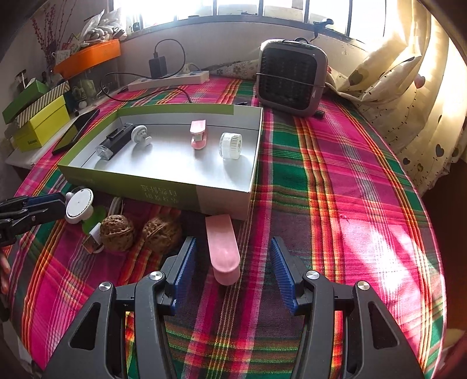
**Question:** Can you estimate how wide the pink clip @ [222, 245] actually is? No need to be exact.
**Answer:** 17 millimeters

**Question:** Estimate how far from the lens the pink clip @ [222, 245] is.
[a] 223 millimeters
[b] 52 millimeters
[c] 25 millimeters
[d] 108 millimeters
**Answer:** [d] 108 millimeters

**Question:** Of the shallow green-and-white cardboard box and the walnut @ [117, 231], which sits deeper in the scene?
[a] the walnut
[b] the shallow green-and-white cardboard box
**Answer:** [b] the shallow green-and-white cardboard box

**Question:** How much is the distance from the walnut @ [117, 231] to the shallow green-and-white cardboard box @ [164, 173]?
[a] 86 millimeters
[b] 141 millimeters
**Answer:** [a] 86 millimeters

